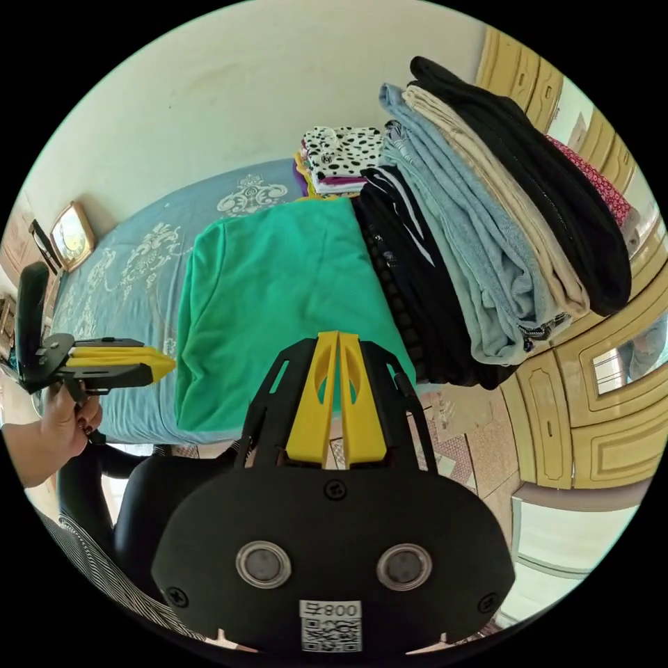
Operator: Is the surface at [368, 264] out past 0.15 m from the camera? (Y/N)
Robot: Y
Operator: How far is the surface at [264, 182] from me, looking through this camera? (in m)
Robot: Maybe 0.661 m.
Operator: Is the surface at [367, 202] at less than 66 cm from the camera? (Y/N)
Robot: Y
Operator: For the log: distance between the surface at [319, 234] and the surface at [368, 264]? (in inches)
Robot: I'd say 4.3 in.
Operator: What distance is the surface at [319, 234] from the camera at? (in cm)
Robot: Depth: 32.5 cm.
